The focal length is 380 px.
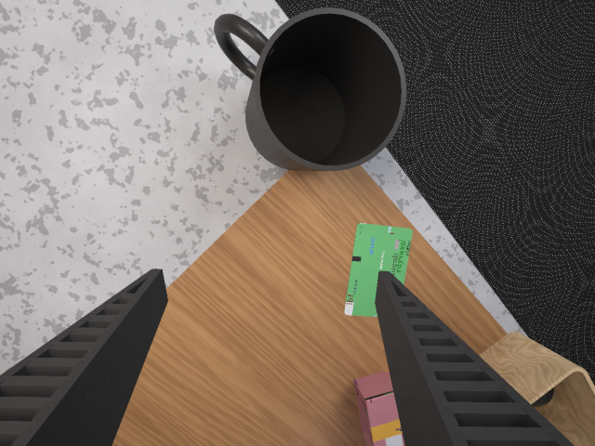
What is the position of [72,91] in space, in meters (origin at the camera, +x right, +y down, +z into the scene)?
(-0.170, -0.099, 0.285)

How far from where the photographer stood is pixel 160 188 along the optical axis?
12.01 inches

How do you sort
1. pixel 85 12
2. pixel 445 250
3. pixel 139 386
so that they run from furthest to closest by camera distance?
pixel 445 250, pixel 139 386, pixel 85 12

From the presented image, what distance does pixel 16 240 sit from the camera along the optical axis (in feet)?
0.958

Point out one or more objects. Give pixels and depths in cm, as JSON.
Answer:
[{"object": "bin", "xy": [541, 375], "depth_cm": 32.3}, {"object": "mug", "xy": [319, 88], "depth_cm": 31.2}, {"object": "card", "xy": [373, 258], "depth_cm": 34.5}]

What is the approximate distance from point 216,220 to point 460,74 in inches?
49.40

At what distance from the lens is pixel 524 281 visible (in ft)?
4.735

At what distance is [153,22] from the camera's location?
0.944 feet

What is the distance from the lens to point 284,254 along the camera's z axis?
330mm

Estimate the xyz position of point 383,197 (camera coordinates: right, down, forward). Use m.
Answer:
(0.077, -0.023, 0.339)

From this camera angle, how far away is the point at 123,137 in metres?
0.295

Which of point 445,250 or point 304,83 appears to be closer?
point 304,83

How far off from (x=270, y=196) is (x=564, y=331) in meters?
1.675

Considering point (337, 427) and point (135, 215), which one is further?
point (337, 427)

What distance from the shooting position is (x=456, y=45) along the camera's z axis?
1.267 m

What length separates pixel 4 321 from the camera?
298mm

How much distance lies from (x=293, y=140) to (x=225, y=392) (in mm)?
230

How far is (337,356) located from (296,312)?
6.0 cm
